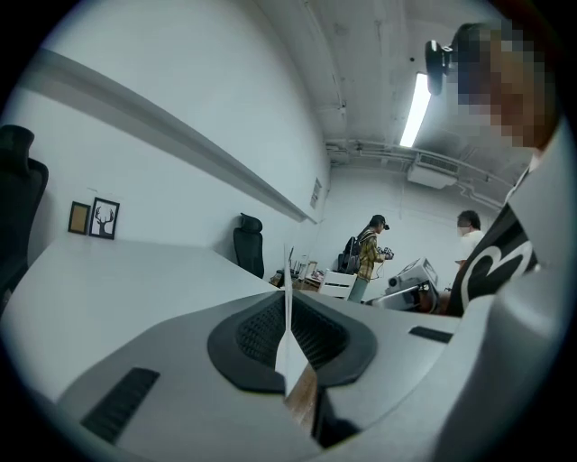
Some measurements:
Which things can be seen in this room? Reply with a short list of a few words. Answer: Office chairs, picture frames, ceiling light, people, pale tabletop
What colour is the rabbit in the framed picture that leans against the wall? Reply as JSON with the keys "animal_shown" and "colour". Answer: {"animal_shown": "deer, not a rabbit", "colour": "black"}
Which is nearer in depth, the plaid shirt located at (370, 253) or pixel (298, 177)? Answer: plaid shirt located at (370, 253)
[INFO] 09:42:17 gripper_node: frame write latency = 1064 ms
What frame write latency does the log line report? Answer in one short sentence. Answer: The log reports a frame write latency of 1064 ms.
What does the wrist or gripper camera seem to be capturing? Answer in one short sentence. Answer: It seems to be reaching over a pale work surface, though the exact task isn't clear.
